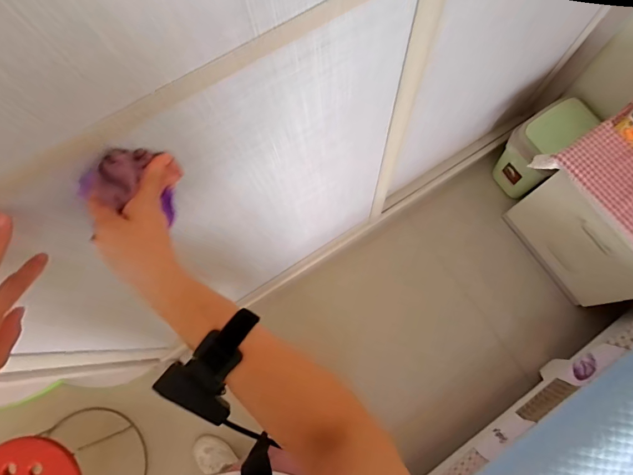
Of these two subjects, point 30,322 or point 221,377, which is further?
point 30,322

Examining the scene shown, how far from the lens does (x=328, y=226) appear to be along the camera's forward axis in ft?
3.52

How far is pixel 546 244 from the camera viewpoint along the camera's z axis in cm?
118.8

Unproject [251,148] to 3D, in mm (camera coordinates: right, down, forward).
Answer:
(-89, -123, 526)

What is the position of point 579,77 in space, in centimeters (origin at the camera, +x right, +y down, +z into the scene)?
(81.0, -49.2, 111.0)

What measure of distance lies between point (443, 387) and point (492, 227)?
67.2 cm

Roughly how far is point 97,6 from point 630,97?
4.013 ft

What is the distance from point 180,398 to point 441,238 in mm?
1416

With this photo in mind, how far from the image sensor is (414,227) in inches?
66.84

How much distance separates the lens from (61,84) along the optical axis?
0.30m

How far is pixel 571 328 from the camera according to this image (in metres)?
1.20

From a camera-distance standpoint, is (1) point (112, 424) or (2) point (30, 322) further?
(1) point (112, 424)

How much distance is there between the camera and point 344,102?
1.844ft

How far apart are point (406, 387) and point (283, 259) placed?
92.2 cm

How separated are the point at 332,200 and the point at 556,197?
67.7cm

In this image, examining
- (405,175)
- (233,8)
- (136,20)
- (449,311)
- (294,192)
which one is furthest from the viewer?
(449,311)

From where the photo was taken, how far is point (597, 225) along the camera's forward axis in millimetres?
953

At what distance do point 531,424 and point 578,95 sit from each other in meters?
0.97

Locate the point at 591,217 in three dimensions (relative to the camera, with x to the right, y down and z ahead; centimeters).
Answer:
(73.7, -5.3, 96.5)

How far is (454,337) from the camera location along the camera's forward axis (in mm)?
1518

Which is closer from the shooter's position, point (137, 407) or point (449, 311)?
point (137, 407)

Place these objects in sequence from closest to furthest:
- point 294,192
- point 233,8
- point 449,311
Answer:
point 233,8 → point 294,192 → point 449,311

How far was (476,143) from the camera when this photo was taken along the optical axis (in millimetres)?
1317
